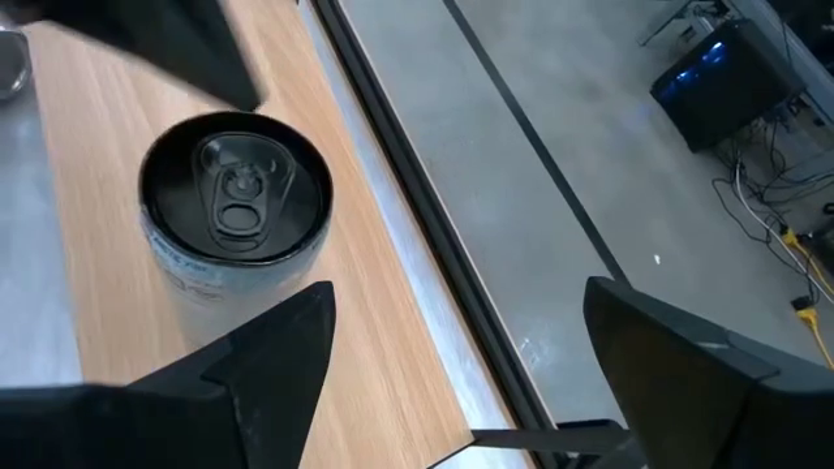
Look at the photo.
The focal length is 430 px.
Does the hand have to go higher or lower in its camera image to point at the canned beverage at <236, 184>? up
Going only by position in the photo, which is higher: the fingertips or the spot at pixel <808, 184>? the spot at pixel <808, 184>
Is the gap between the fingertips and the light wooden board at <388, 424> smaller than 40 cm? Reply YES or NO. YES
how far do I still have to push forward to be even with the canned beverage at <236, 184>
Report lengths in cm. 2.7 cm
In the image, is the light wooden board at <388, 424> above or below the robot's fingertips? below
